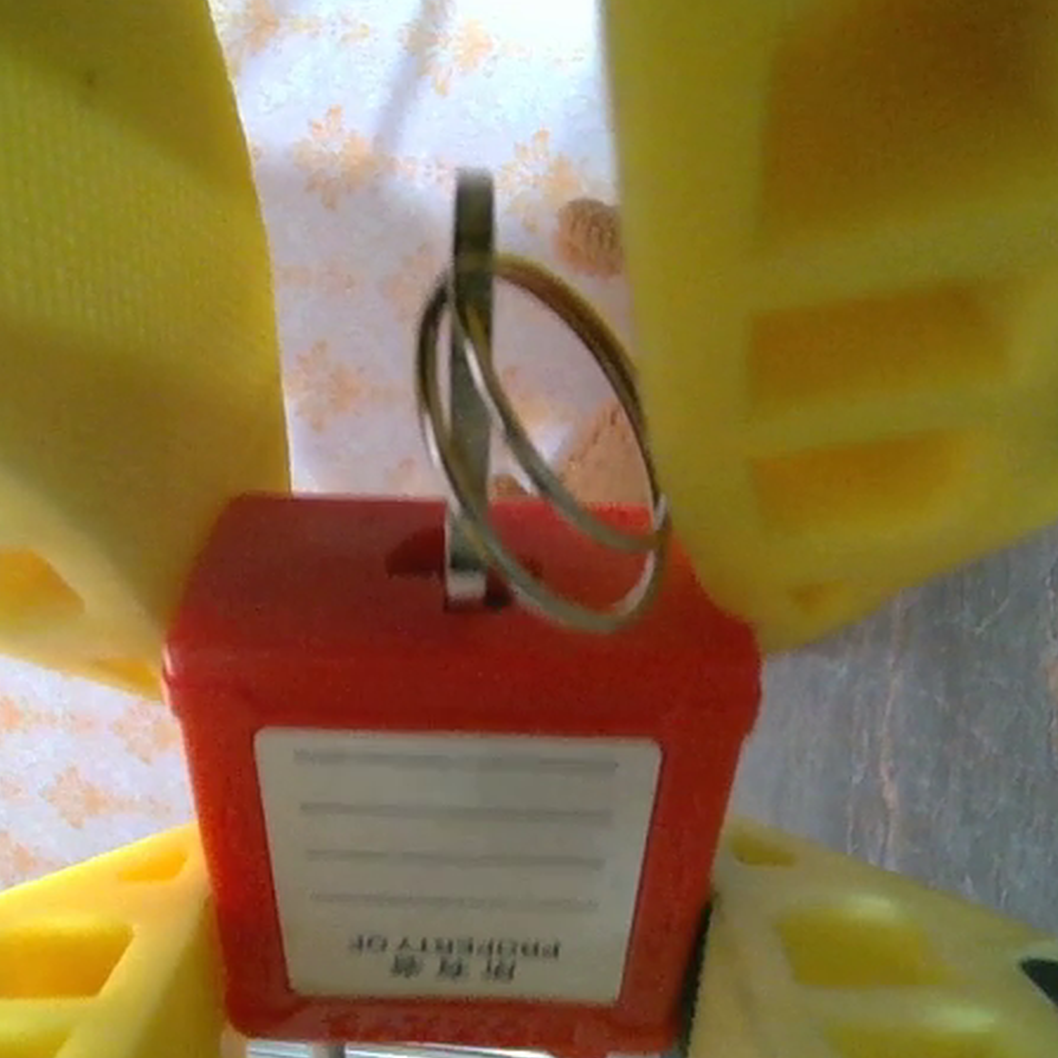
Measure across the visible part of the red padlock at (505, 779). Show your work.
Real size ≈ 3.7 cm
Edges: (187, 760), (728, 794)
Size in pixels = √((728 - 187)² + (794 - 760)²) = 542 px
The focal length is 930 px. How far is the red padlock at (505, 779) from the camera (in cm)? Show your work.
Depth = focal length · real size / size in pixels = 930 · 3.7 / 542 = 6.3 cm
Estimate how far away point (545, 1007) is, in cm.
7.5
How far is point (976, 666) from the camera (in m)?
0.315
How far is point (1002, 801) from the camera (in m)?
0.292
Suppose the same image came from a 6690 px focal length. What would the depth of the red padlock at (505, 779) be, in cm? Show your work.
Depth = focal length · real size / size in pixels = 6690 · 3.7 / 542 = 45.7 cm
